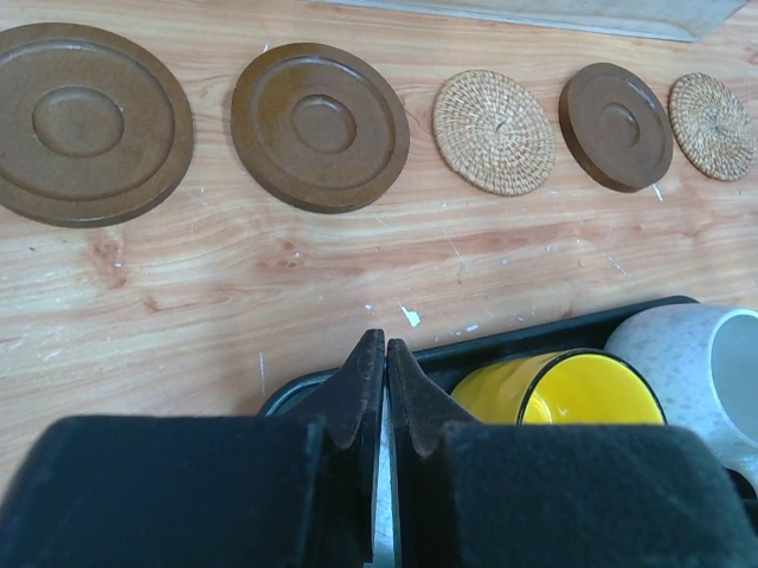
Copying the photo's arrangement of the yellow cup at (577,385) and the white cup at (693,352) onto a shelf, which side would the yellow cup at (577,385) occupy, left or right? left
Would a gripper moving from the white cup at (693,352) to the yellow cup at (577,385) need to go rightward in the frame? no
